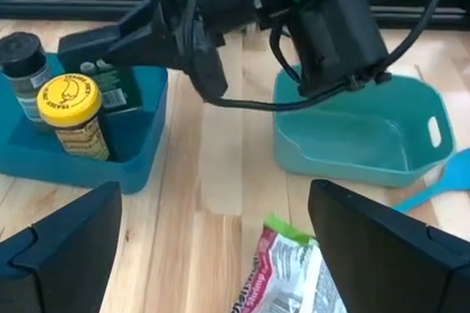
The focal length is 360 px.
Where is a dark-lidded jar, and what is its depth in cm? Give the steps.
Position in the image: (18, 51)
Endpoints: (12, 88), (48, 72)
Size in the image = sqrt((48 - 12)**2 + (88 - 72)**2) = 39 px
Physical size ~ 3.7 cm
Depth = focal length * physical size / size in the image = 360 * 3.7 / 39 = 34.2 cm
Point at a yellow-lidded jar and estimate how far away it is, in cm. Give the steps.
Position in the image: (69, 95)
Endpoints: (65, 74), (77, 154)
Size in the image = sqrt((77 - 65)**2 + (154 - 74)**2) = 81 px
Physical size ~ 6.9 cm
Depth = focal length * physical size / size in the image = 360 * 6.9 / 81 = 30.7 cm
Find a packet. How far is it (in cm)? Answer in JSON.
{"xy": [289, 299], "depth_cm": 25.3}
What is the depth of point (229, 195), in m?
0.35
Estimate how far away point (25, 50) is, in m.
0.33
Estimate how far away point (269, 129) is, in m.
0.40
